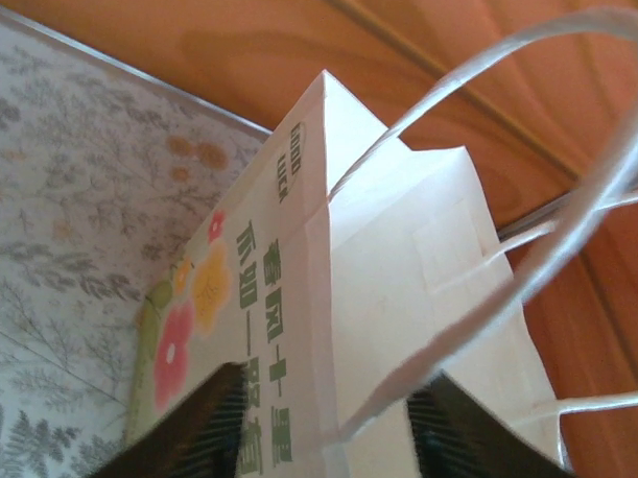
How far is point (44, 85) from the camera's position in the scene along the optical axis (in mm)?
389

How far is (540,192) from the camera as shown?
76.7 cm

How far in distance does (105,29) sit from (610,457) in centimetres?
91.3

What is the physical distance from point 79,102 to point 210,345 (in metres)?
0.328

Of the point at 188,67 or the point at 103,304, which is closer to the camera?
the point at 103,304

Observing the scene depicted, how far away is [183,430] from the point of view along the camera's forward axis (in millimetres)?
66

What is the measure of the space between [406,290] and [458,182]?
0.066m

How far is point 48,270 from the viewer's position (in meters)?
0.317

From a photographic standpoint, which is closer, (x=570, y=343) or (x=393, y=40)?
(x=393, y=40)

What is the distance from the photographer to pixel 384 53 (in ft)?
1.671

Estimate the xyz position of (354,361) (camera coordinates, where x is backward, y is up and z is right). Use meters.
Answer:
(-0.221, -0.067, 0.019)

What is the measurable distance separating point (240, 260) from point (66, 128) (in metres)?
0.290

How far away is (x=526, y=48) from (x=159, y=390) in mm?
560

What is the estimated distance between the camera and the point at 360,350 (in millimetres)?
224

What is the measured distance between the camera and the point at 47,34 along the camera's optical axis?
421mm

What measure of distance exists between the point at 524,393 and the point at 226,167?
39.7cm

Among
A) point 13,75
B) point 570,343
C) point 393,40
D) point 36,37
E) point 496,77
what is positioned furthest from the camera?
point 570,343

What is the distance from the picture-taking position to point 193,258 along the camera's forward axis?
26.7 cm

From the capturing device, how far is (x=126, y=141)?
1.362 feet

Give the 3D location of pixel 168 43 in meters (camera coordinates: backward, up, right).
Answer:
(-0.470, 0.227, -0.174)

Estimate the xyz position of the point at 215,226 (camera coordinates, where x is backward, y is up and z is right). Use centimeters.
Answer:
(-24.6, 0.7, -6.2)

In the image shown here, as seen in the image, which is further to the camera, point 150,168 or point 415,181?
point 150,168

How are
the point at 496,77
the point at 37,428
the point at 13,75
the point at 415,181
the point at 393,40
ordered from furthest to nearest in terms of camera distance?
the point at 496,77
the point at 393,40
the point at 13,75
the point at 37,428
the point at 415,181
